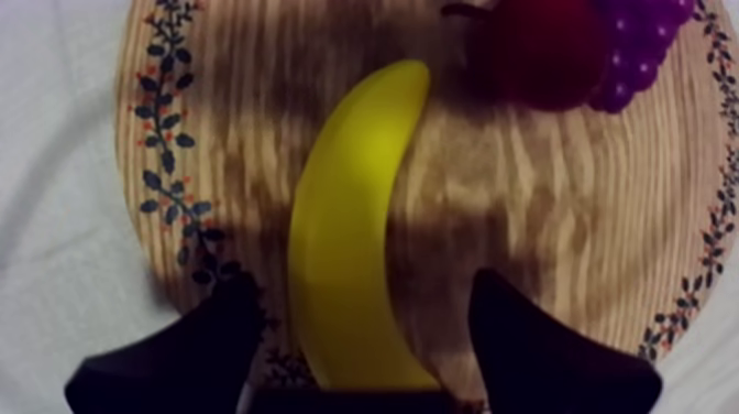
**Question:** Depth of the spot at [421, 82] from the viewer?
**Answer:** The depth is 13.8 cm.

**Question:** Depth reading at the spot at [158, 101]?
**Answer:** Looks like 13.8 cm.

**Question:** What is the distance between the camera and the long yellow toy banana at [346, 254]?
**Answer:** The depth is 12.6 cm.

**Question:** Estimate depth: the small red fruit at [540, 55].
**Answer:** Around 12.5 cm.

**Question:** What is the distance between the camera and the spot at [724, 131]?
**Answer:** The depth is 16.5 cm.

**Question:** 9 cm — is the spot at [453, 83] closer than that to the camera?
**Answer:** No

